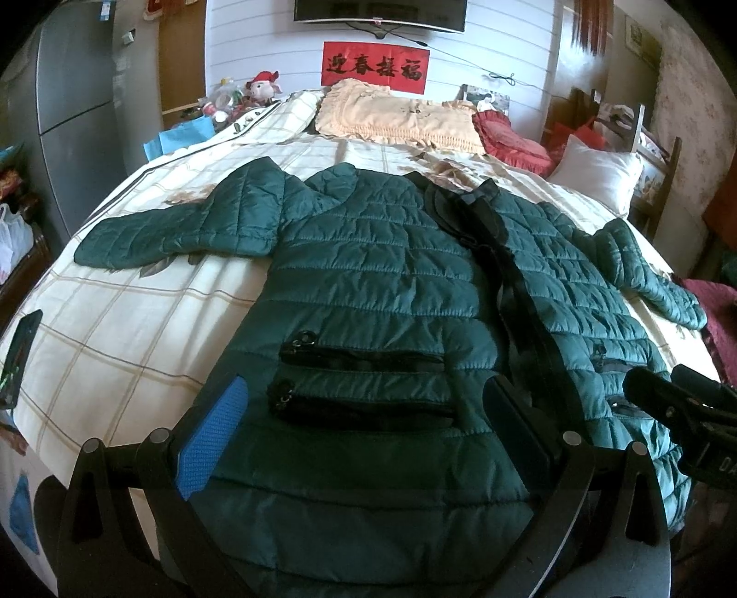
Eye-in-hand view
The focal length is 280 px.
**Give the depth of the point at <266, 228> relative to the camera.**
The z-distance from the camera to the point at <266, 228> is 0.276 m.

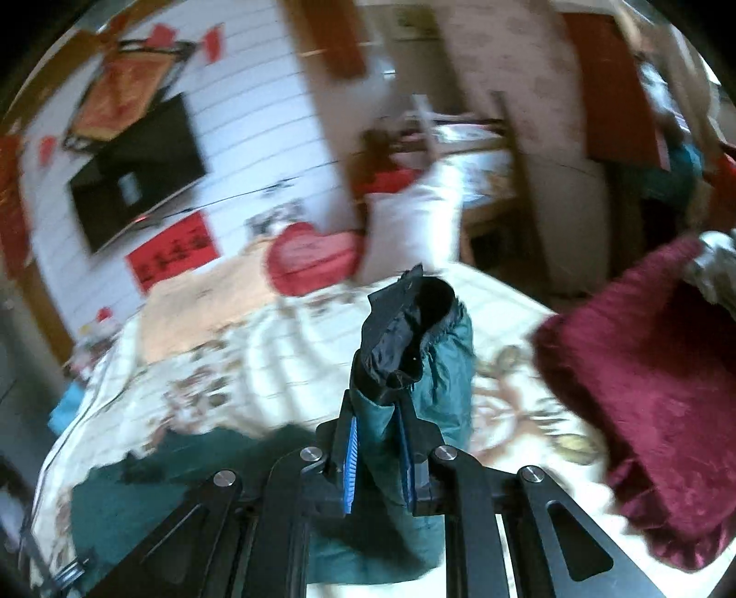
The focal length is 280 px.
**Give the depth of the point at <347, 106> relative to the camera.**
The z-distance from the camera to the point at <347, 106> is 0.965 m.

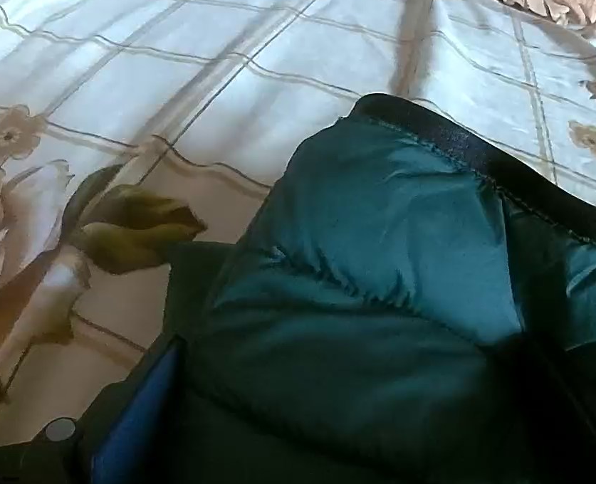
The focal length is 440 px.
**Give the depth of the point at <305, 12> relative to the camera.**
The z-distance from the camera to the point at <305, 12> is 0.330 m.

